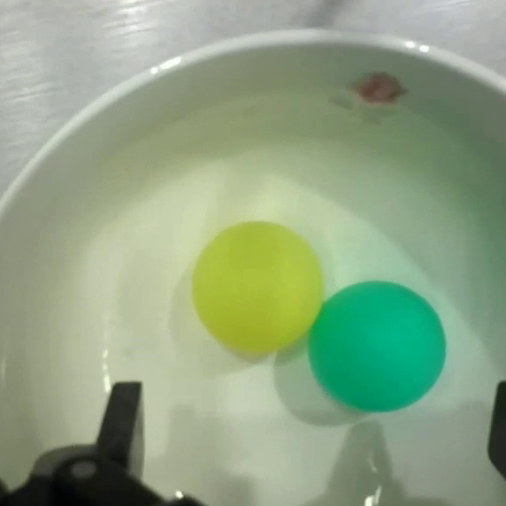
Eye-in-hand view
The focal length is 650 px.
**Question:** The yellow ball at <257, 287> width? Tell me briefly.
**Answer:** About 3.9 centimeters, judging by the image.

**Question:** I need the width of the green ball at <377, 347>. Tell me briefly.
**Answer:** The green ball at <377, 347>: about 4.0 centimeters.

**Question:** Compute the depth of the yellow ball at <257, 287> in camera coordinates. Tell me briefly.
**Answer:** Estimated at 19.2 centimeters.

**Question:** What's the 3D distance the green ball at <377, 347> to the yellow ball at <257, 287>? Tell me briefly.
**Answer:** Close to 3.8 centimeters.

